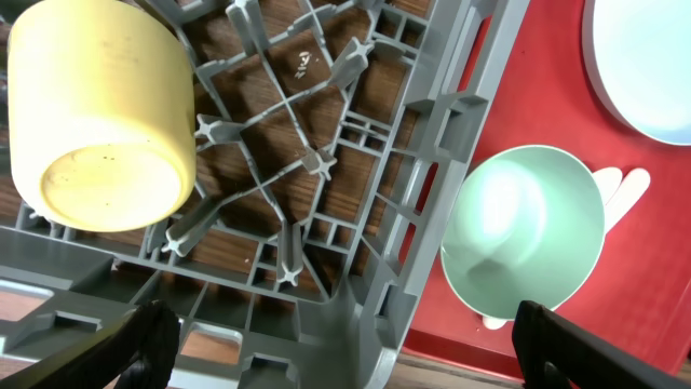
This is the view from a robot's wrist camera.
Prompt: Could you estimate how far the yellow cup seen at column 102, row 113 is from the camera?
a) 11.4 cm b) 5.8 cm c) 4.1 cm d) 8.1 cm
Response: a

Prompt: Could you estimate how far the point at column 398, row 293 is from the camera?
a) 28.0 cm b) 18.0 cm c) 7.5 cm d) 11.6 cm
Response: b

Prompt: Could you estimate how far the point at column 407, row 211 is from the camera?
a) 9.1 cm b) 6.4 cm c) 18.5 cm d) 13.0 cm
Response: c

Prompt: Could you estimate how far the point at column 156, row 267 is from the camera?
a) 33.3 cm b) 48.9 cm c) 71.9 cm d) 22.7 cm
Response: d

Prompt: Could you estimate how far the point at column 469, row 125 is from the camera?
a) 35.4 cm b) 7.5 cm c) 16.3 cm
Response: c

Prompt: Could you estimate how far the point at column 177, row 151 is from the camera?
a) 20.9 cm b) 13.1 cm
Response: b

